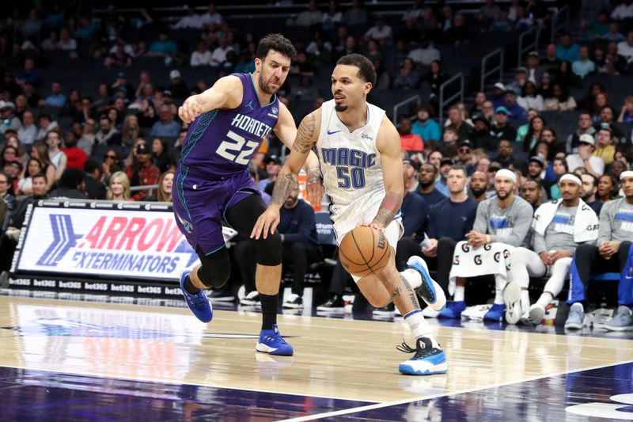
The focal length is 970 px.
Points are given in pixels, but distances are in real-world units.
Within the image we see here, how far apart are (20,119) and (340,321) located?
11531 mm

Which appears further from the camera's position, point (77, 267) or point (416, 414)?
point (77, 267)

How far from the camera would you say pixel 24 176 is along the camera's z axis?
558 inches

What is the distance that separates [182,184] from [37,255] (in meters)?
5.88

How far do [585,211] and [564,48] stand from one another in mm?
7280

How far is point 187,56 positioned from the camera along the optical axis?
67.3 feet

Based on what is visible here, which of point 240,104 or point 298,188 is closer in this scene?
point 240,104

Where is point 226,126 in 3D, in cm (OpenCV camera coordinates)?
(-58, -55, 629)

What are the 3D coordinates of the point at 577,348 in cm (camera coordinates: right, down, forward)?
(192, 101, 711)

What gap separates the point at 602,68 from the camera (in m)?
15.6

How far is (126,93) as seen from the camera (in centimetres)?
1911

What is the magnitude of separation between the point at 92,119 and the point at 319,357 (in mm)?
12098

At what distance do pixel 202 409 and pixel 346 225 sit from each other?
7.23ft

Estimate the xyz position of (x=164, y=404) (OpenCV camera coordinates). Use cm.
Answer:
(-63, 80, 401)

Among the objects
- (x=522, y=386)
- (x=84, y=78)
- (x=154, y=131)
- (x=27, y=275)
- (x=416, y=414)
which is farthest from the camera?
(x=84, y=78)

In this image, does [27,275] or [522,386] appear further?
[27,275]

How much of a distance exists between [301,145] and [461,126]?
342 inches

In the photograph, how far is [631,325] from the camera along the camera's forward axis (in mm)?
9031

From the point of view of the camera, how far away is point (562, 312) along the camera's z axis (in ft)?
31.8

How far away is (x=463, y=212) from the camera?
1048cm

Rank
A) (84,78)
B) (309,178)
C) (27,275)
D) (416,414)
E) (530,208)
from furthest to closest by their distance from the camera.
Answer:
(84,78)
(27,275)
(530,208)
(309,178)
(416,414)

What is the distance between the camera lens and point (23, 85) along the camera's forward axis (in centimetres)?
2030

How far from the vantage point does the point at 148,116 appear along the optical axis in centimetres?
1761
